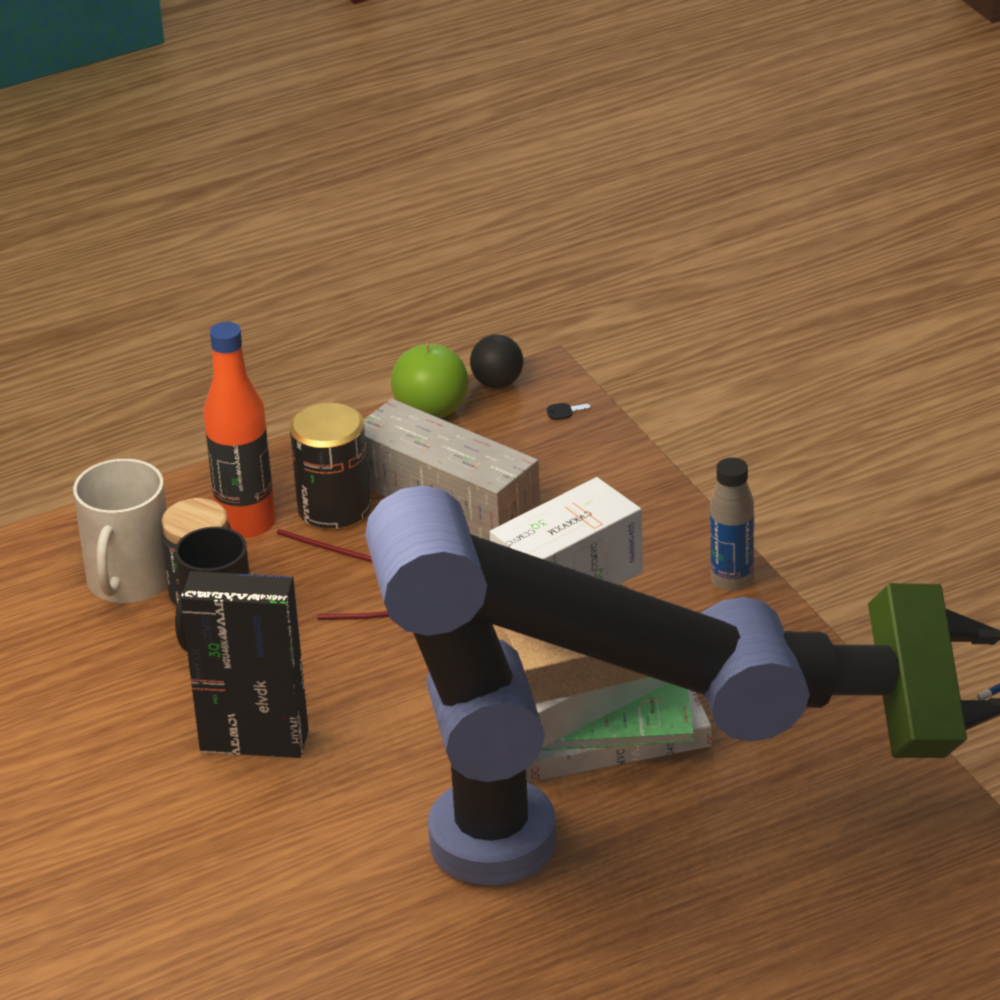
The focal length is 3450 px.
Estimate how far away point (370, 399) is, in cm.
482.4
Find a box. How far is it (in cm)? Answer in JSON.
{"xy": [449, 465], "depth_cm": 342.1}
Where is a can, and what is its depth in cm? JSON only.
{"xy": [330, 466], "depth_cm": 340.3}
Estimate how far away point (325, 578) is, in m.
3.394
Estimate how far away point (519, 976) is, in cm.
294.1
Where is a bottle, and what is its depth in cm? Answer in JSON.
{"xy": [732, 527], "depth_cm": 330.3}
